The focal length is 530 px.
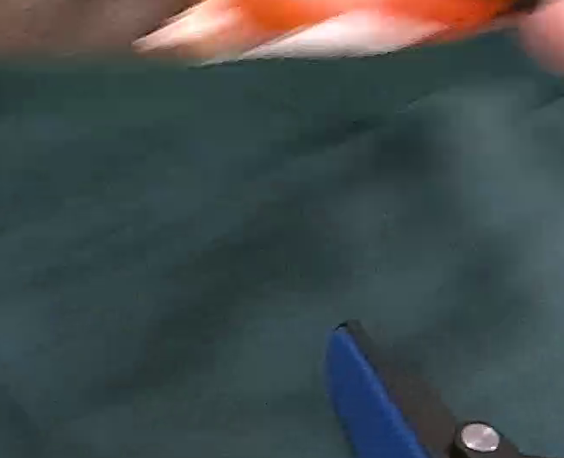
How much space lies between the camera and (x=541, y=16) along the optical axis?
48.5cm

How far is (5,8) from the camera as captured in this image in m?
0.26

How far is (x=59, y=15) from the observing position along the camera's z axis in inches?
10.37

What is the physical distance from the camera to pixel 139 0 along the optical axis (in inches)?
11.55

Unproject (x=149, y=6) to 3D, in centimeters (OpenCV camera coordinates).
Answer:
(-7.8, -13.9, 29.7)

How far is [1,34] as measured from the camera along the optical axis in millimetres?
261

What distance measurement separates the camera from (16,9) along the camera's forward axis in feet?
0.85

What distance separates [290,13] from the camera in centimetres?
43.5

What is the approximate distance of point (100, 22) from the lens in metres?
0.28

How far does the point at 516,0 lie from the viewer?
1.465ft
